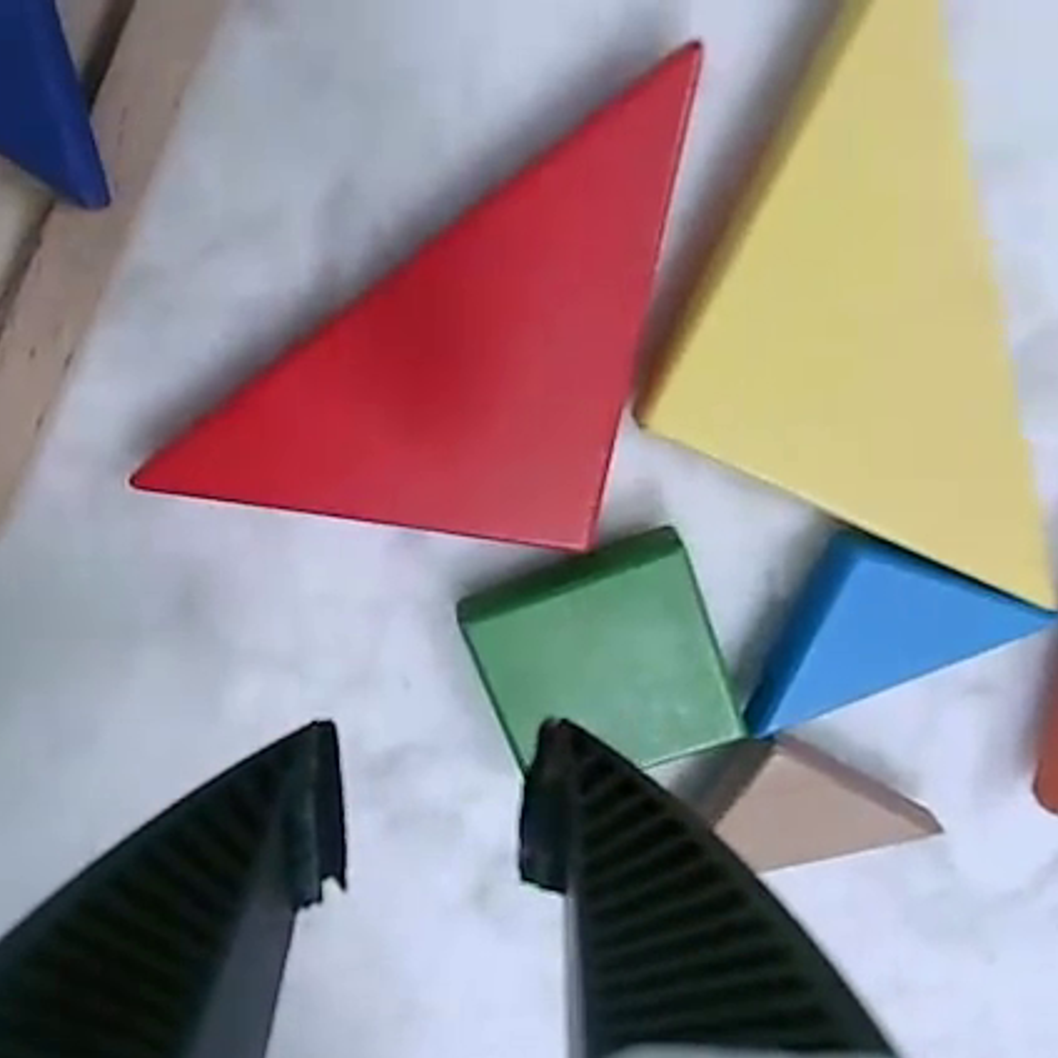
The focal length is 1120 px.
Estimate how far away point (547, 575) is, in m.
0.170
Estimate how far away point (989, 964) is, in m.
0.203
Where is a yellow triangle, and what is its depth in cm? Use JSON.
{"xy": [837, 368], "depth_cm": 15.2}
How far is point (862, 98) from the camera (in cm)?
13.9
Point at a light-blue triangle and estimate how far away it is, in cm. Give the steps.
Location: (882, 617)
Edge pixels: (846, 530), (905, 681)
Apparent size = sqrt((905 - 846)^2 + (681 - 530)^2) = 162 px
Actual size: about 2.5 cm
Depth = focal length * actual size / apparent size = 1120 * 2.5 / 162 = 17.3 cm
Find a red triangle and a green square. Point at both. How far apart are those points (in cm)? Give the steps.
Red triangle: pixel (455, 405), depth: about 15.5 cm
Green square: pixel (597, 642), depth: about 16.8 cm
Gap in the image plane: about 4.0 cm
Depth gap = 16.8 - 15.5 = 1.3 cm
Total distance = sqrt(gap in the image plane^2 + depth gap^2) = sqrt(4.0^2 + 1.3^2) = 4.2 cm
